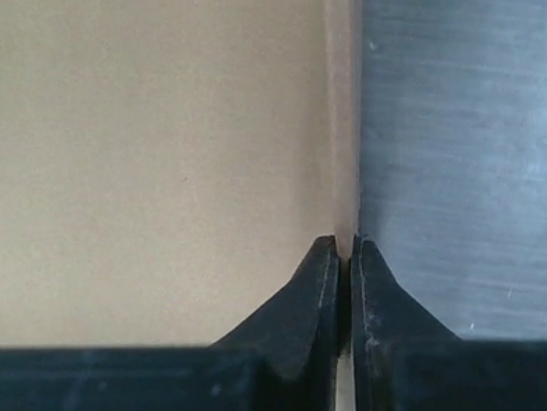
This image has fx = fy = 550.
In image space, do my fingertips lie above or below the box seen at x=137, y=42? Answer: below
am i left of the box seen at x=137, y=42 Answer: no
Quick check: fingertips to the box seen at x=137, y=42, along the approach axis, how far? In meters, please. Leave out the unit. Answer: 0.070
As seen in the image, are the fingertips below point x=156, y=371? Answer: no
